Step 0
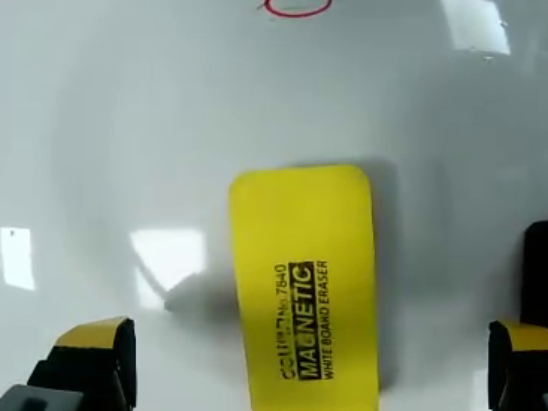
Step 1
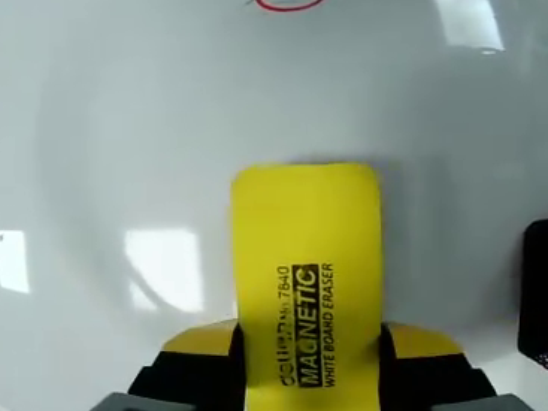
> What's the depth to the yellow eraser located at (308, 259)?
Looks like 9.4 centimetres.
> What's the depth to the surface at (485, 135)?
11.8 centimetres, roughly.
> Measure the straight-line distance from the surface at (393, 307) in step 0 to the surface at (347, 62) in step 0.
Around 11.3 centimetres, point to point.
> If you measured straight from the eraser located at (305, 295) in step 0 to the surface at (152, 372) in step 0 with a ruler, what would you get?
Roughly 10.0 centimetres.
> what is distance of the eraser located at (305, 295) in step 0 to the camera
10.5 centimetres or so.
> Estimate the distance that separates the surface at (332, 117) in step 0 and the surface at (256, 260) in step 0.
Estimated: 6.9 centimetres.
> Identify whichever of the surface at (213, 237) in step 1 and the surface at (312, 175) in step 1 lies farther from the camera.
That would be the surface at (213, 237) in step 1.
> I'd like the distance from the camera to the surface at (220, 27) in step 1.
13.2 centimetres, roughly.
